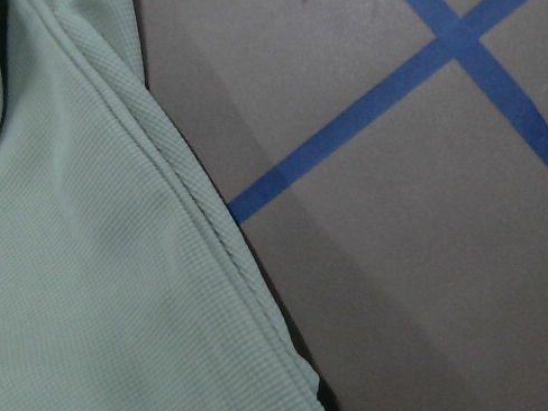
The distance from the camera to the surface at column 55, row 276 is 0.227 meters.
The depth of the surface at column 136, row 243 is 0.203 meters.
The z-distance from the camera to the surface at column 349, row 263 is 0.184 meters.
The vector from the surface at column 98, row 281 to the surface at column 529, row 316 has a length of 0.160 meters.
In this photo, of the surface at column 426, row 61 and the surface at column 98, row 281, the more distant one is the surface at column 98, row 281.
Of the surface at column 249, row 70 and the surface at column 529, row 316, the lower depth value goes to the surface at column 529, row 316.
